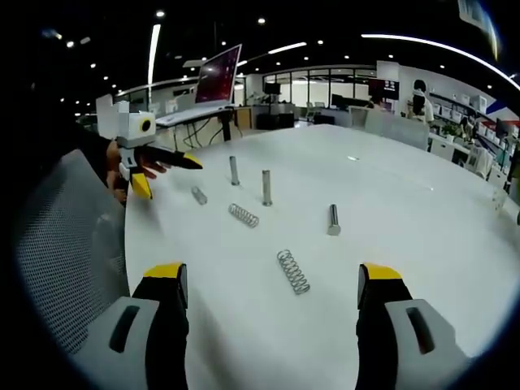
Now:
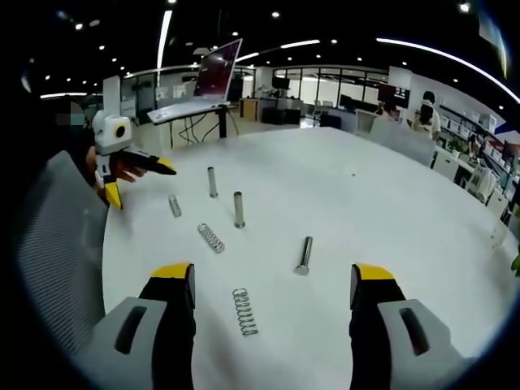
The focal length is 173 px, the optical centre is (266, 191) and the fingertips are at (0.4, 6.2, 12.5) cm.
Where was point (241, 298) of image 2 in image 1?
[287, 258]
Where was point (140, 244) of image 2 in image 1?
[168, 232]
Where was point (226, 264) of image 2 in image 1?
[263, 234]
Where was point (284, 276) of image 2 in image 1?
[320, 237]
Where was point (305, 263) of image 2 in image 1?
[336, 223]
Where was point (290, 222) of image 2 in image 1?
[312, 197]
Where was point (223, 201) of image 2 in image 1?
[246, 188]
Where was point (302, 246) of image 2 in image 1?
[329, 212]
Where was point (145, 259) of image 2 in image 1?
[176, 243]
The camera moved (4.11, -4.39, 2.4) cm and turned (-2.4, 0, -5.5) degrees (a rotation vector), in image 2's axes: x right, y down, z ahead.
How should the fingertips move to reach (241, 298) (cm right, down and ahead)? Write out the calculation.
In image 1: (287, 258)
Lens distortion: too large to triangulate
Depth ≈ 15.9 cm
Right of the camera ≈ -2.7 cm
Down from the camera ≈ 11.6 cm
Offset = (right, down, depth) - fingertips = (-2.7, 11.6, 15.9) - (0.4, 6.2, 12.5) = (-3.1, 5.4, 3.4) cm
Between the fingers? no
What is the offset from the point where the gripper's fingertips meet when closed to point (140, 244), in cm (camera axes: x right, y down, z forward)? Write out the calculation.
In image 1: (168, 232)
Lens distortion: too large to triangulate
Depth ≈ 20.0 cm
Right of the camera ≈ -19.2 cm
Down from the camera ≈ 8.1 cm
Offset = (right, down, depth) - fingertips = (-19.2, 8.1, 20.0) - (0.4, 6.2, 12.5) = (-19.6, 1.9, 7.5) cm
Between the fingers? no
